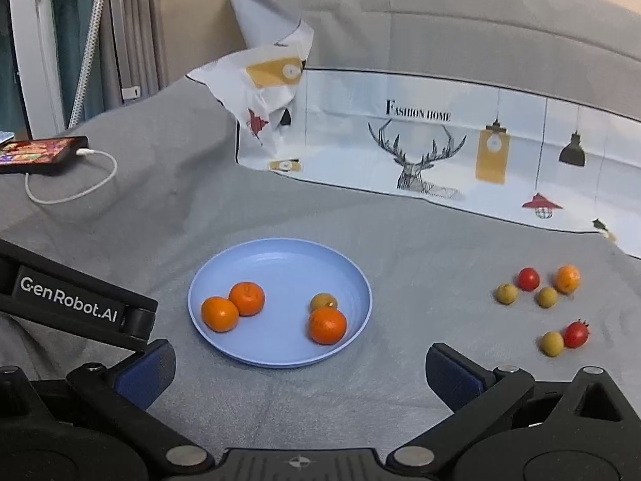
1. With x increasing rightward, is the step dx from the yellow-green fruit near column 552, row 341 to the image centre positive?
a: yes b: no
b: no
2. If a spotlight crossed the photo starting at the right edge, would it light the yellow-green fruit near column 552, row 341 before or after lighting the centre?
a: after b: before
b: before
